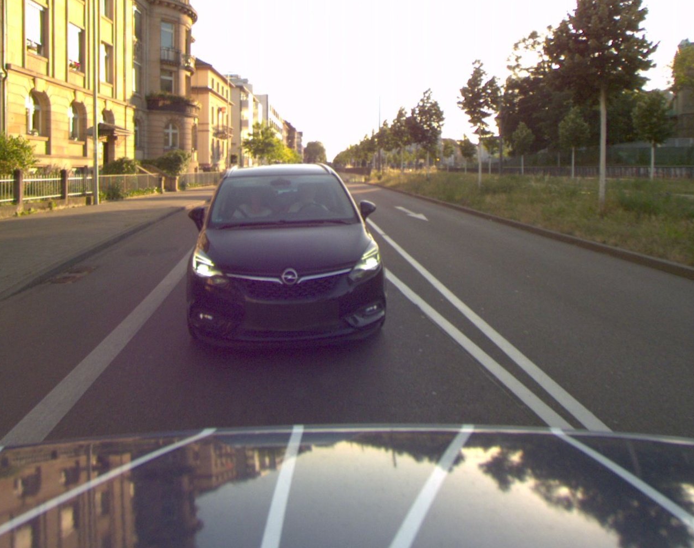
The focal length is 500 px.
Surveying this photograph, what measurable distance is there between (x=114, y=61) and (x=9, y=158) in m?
13.2

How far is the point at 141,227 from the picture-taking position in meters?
13.3

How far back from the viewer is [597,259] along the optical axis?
8.74 metres

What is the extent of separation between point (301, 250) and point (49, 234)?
9.69 m

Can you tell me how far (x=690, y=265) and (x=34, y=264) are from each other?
10042mm

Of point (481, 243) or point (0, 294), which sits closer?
point (0, 294)

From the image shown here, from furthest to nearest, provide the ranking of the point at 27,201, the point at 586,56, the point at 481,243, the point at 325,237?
1. the point at 27,201
2. the point at 586,56
3. the point at 481,243
4. the point at 325,237

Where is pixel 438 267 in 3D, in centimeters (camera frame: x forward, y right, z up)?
(851, 146, 16)

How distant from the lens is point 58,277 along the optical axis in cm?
776

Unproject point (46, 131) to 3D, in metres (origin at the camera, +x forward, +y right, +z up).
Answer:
(20.79, -13.65, 6.31)

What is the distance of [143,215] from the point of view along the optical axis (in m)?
16.2

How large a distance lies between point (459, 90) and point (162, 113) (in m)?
21.8

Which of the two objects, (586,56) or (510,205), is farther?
(510,205)

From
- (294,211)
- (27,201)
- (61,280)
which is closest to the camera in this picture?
(294,211)

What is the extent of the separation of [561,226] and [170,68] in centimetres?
3164

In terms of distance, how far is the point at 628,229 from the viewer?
11.6 m

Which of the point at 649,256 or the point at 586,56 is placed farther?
the point at 586,56

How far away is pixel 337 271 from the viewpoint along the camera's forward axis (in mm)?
4251

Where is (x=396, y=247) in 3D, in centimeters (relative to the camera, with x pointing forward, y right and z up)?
(1039, 96, 58)

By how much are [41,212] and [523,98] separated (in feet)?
245

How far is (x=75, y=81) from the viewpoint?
74.3ft

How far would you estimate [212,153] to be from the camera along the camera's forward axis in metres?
52.9

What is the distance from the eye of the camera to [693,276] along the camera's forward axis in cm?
720
